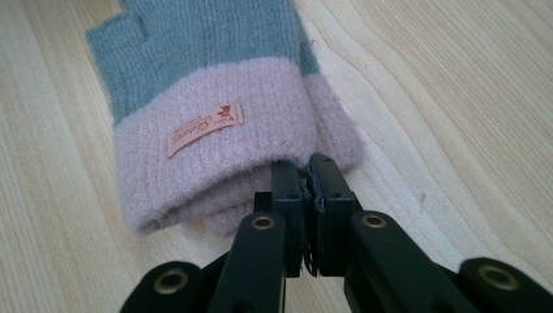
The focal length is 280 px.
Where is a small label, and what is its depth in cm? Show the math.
Location: (223, 116)
Edge pixels: (168, 143), (240, 109)
Apparent span = √((240 - 168)² + (143 - 109)²) = 80 px
True span ≈ 3.4 cm
Distance = focal length × true span / apparent span = 280 × 3.4 / 80 = 11.9 cm
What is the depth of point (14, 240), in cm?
13.2
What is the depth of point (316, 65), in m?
0.16
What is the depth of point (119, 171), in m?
0.13
